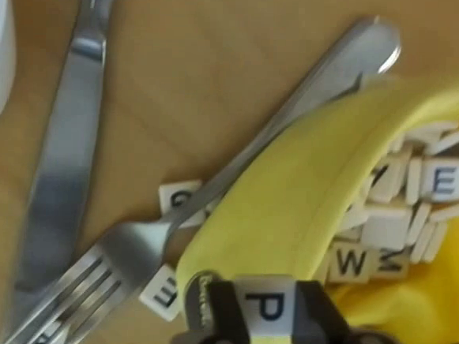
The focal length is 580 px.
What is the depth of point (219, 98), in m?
0.247
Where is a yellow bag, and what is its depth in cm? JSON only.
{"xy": [266, 233], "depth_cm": 22.0}
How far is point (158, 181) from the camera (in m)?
0.247
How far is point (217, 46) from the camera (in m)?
0.245
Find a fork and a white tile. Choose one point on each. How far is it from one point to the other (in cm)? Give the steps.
Fork: pixel (112, 272), depth: about 24.4 cm
White tile: pixel (266, 292), depth: about 17.1 cm
Offset in the image plane: about 5.2 cm
Depth offset = 24.4 - 17.1 = 7.3 cm
Straight-line distance = sqrt(offset in the image plane^2 + depth offset^2) = sqrt(5.2^2 + 7.3^2) = 9.0 cm
